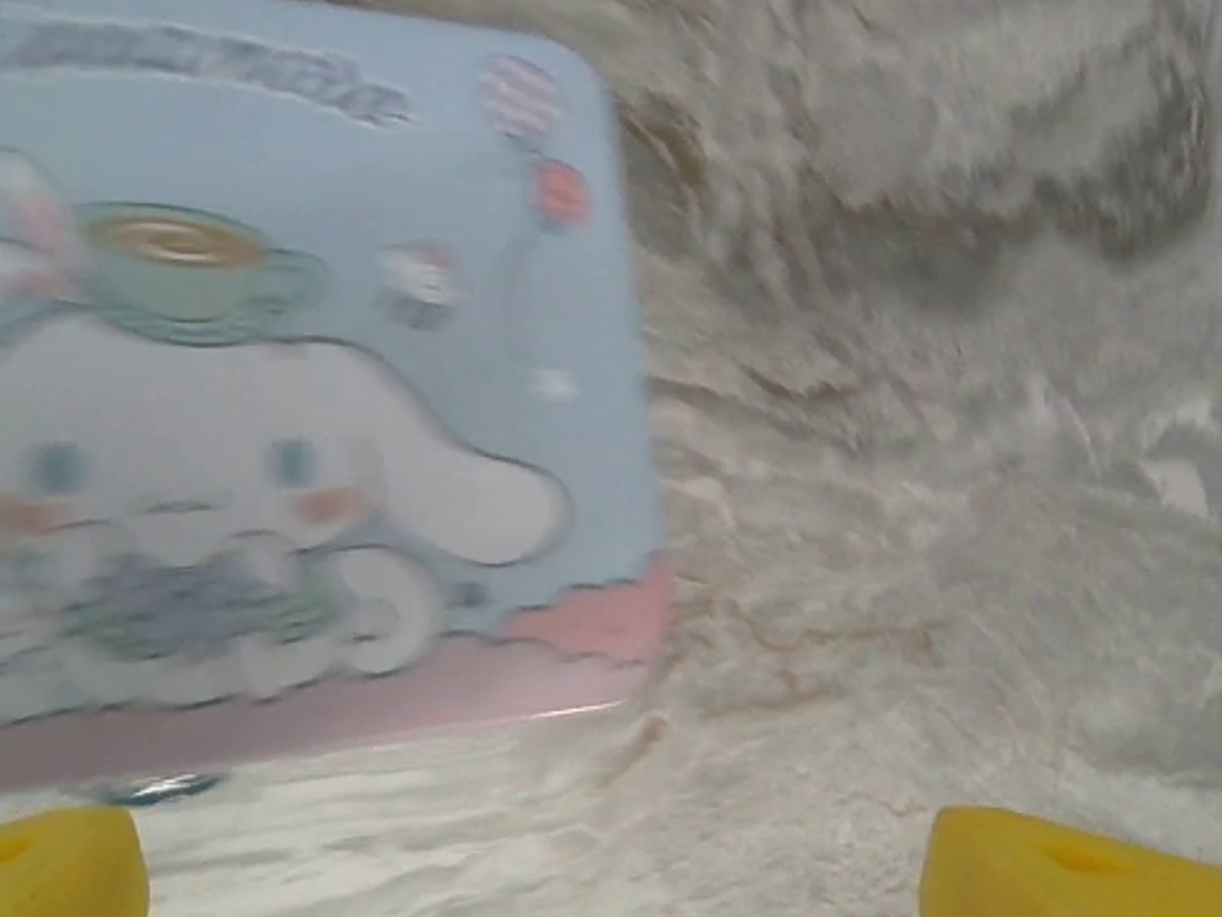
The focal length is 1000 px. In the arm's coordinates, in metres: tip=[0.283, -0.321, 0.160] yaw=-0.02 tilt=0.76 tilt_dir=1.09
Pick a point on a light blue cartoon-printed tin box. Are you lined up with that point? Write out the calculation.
Light blue cartoon-printed tin box: pixel (168, 410)
Where the gripper would land if it went straight down: (282, 778)
Gap right in the picture ≈ -0.033 m
Gap up in the picture ≈ 0.060 m
Picture right, in the arm's axes = (cos(yaw), sin(yaw)) = (cos(-0.02), sin(-0.02)) = (1.000, -0.020)
Picture up, in the arm's axes = (-sin(yaw), cos(yaw)) = (0.020, 1.000)
Move = gap right × picture right + gap up × picture up = -0.033 × (1.000, -0.020) + 0.060 × (0.020, 1.000) = (-0.032, 0.061) m
Goal = tip + move = (0.283, -0.321) + (-0.032, 0.061) = (0.251, -0.260) m
Distance to move = √((-0.032)² + 0.061²) = 0.069 m
Lined up (within 0.02 m)? 0.069 ≥ 0.02, so no
